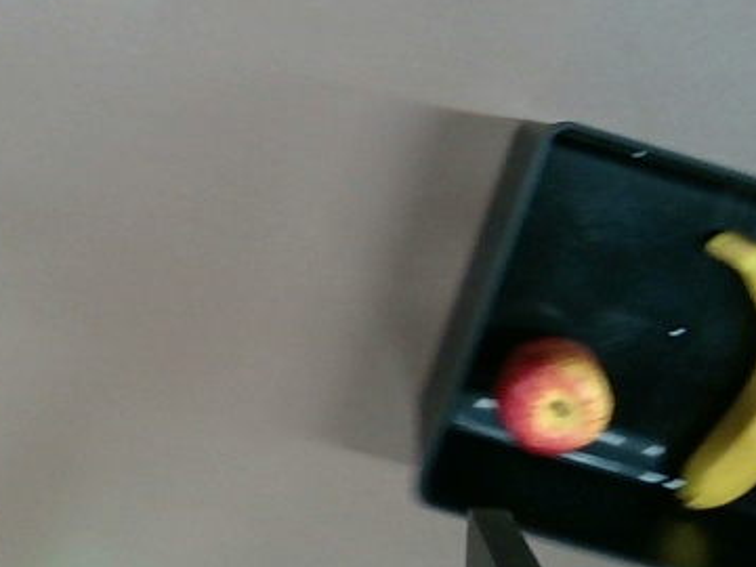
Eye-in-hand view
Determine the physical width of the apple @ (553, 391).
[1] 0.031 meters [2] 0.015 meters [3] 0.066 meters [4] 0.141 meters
[3]
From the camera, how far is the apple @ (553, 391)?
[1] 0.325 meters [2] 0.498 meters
[2]
